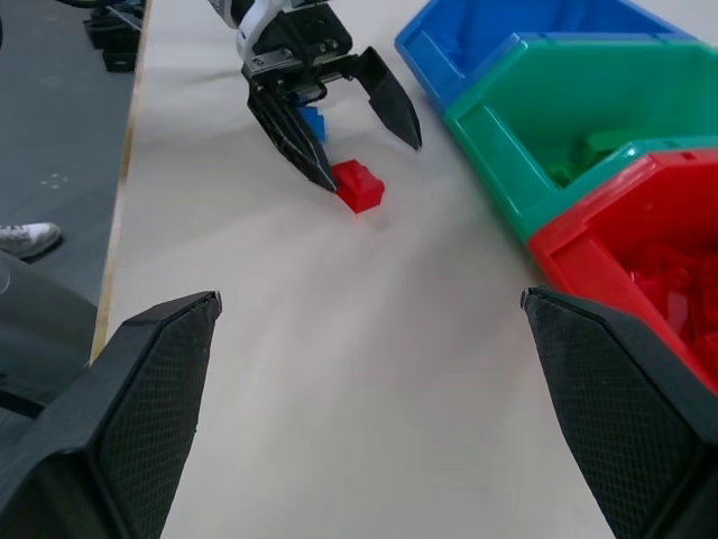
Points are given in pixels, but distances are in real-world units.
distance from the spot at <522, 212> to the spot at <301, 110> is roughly 159 millimeters
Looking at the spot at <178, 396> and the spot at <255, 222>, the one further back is the spot at <255, 222>.
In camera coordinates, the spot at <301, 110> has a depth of 297 millimeters.
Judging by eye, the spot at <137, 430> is 62 millimeters from the camera.
